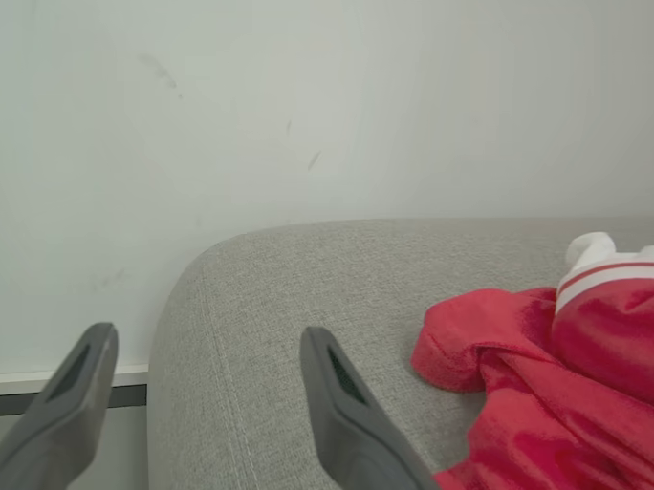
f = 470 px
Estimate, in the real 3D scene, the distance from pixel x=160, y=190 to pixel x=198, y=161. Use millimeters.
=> Around 50 millimeters.
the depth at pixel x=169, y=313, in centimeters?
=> Around 35 centimeters.
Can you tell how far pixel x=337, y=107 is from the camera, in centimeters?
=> Around 50 centimeters.
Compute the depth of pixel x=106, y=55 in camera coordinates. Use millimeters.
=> Around 401 millimeters.
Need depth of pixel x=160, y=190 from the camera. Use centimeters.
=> Around 47 centimeters.
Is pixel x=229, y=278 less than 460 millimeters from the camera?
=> Yes.
